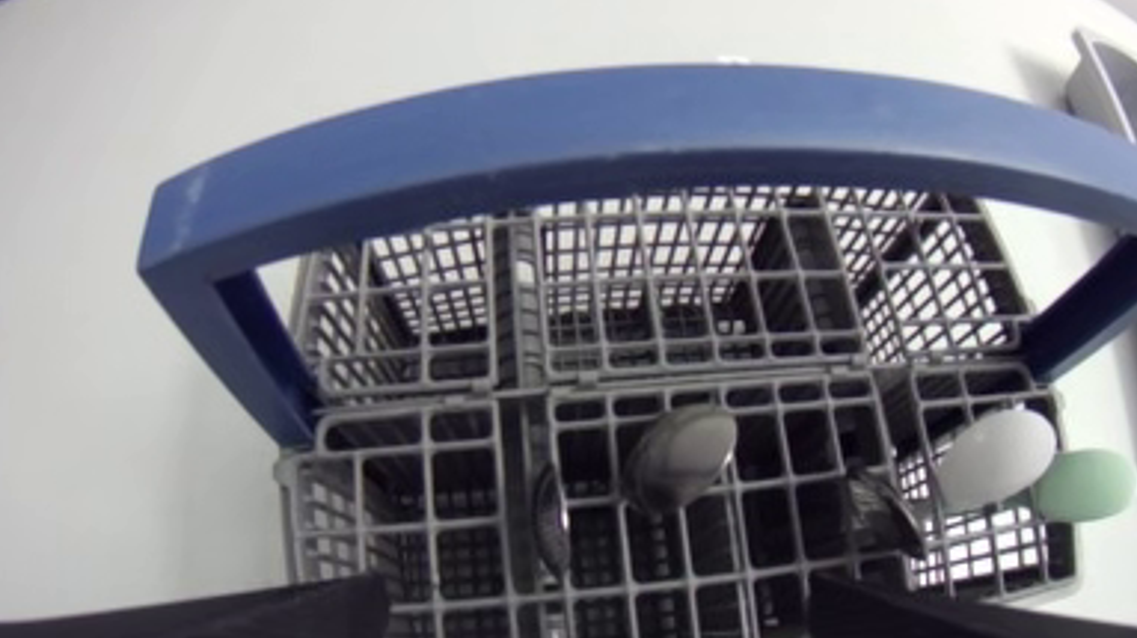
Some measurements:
further back: the blue handle at [687, 140] or the white spoon at [993, 458]:
white spoon
object width the metal spoon at [687, 449] (cm):
2.0
point-to-point distance the metal spoon at [687, 449]–the pale green utensil at [1090, 488] (cm):
11.8
